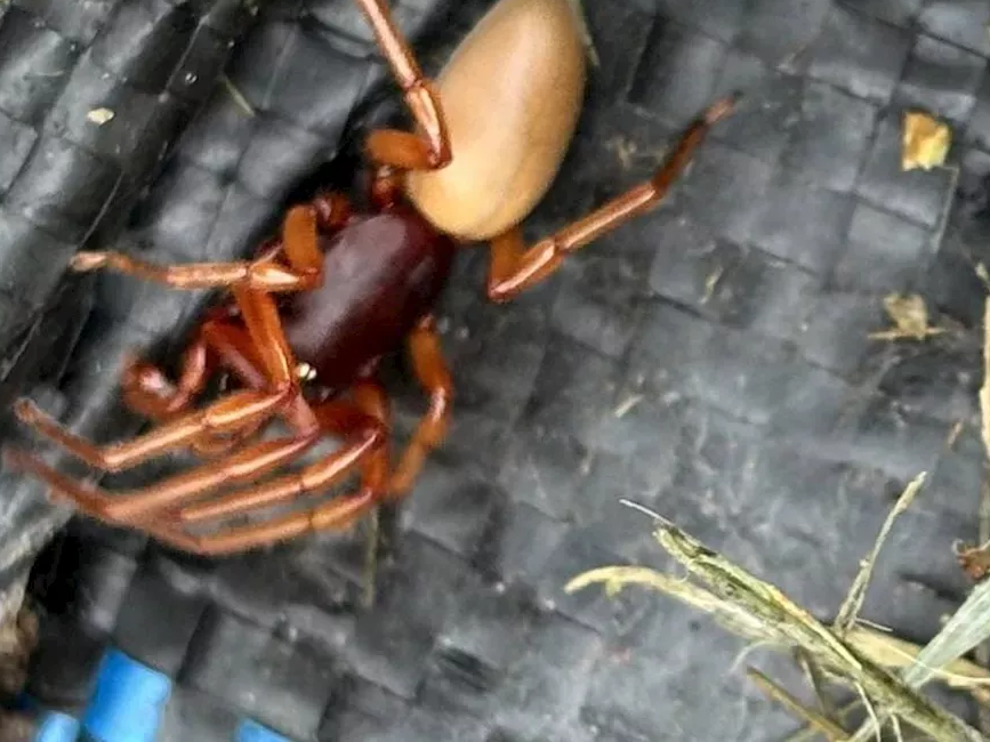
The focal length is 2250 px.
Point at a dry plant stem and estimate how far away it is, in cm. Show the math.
Pixel: (782, 630)
Edge pixels: (593, 571), (981, 738)
Span in pixels = √((981 - 593)² + (738 - 571)²) = 422 px
Physical span ≈ 1.1 cm
Depth = focal length × physical span / span in pixels = 2250 × 1.1 / 422 = 5.9 cm
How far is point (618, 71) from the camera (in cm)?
6.5
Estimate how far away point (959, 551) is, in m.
0.064
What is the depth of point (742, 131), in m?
0.065
